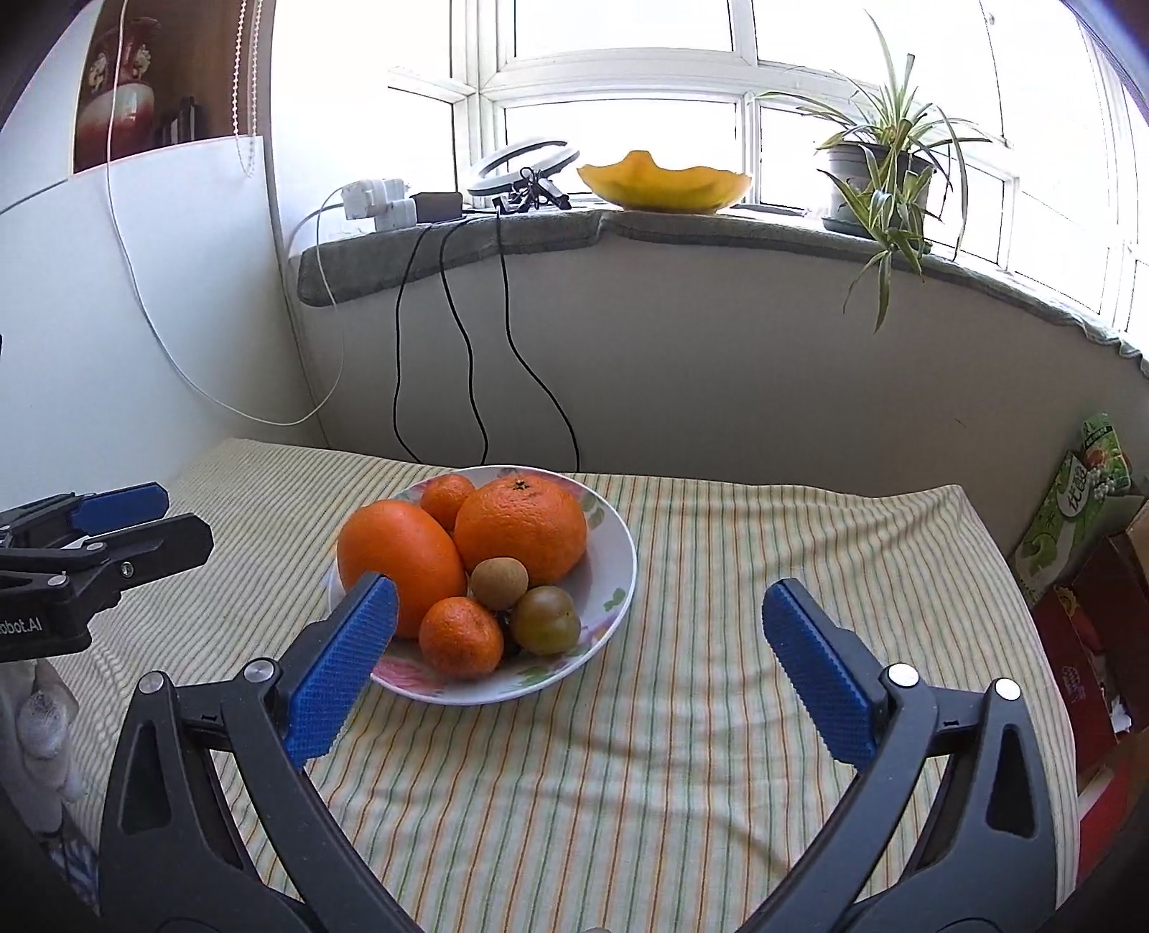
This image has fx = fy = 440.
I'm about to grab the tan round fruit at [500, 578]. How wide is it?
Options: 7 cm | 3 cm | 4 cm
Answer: 3 cm
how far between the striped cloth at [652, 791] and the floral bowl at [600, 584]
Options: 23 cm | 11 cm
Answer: 11 cm
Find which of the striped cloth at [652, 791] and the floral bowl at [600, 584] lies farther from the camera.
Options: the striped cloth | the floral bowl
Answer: the floral bowl
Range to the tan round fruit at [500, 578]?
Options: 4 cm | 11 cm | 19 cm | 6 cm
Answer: 19 cm
